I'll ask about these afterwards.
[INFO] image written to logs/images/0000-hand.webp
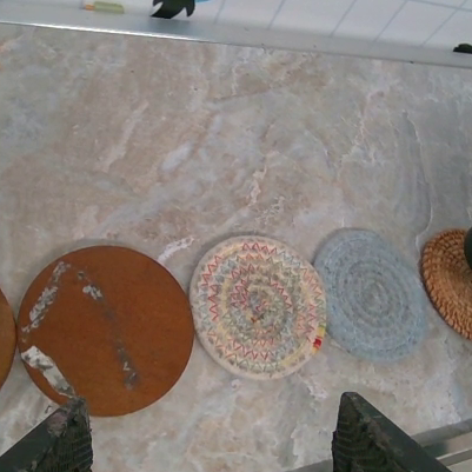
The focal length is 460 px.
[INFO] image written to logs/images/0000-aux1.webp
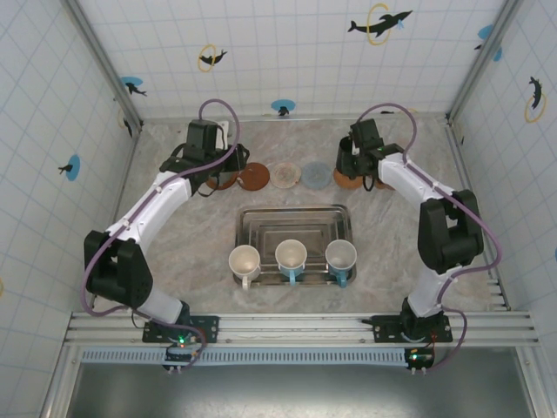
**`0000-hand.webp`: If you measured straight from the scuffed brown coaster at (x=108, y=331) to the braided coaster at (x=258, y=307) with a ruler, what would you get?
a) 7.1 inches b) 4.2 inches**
b

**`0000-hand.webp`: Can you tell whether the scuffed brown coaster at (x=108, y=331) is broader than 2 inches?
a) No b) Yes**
b

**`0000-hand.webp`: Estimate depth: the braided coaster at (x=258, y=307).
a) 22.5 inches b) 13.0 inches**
b

